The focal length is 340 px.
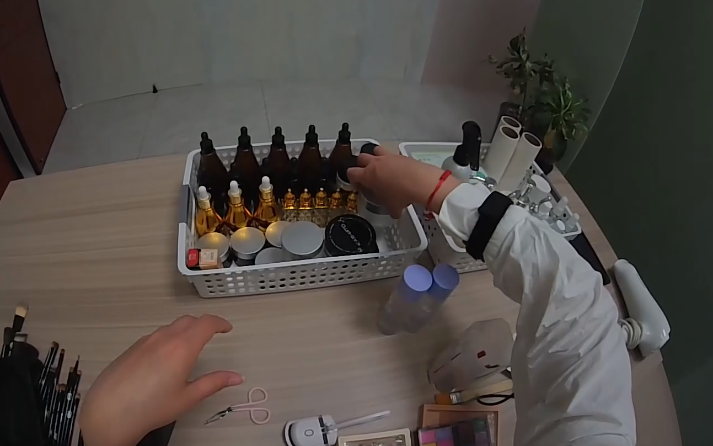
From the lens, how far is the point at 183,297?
1.412 feet

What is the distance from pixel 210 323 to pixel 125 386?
91 millimetres

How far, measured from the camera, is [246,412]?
347 millimetres

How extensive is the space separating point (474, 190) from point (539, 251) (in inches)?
4.03

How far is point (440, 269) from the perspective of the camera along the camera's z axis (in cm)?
38.5

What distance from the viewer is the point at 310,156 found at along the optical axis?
537mm

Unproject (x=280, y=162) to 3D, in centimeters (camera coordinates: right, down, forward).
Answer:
(-11.7, -9.5, 51.9)

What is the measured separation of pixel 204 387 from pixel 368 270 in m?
0.302

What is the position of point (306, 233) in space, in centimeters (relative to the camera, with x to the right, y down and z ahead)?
(-6.4, 1.3, 43.4)

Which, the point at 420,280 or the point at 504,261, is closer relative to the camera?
the point at 504,261

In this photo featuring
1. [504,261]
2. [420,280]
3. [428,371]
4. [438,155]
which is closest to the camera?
[504,261]

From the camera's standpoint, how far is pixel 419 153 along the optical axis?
622 mm

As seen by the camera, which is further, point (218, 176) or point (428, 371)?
point (218, 176)

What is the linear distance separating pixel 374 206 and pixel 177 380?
354 millimetres

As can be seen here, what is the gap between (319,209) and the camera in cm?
53.0

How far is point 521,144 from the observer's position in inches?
23.05

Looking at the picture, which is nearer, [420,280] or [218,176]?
[420,280]

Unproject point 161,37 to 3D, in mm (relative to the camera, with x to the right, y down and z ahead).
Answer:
(-1401, -1431, 1973)

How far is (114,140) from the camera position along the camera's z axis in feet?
5.360

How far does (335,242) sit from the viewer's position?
450 mm

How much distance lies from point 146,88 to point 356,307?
253.9cm

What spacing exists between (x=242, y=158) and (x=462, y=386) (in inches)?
18.40

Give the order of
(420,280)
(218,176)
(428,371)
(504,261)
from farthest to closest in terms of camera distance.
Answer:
(218,176)
(428,371)
(420,280)
(504,261)
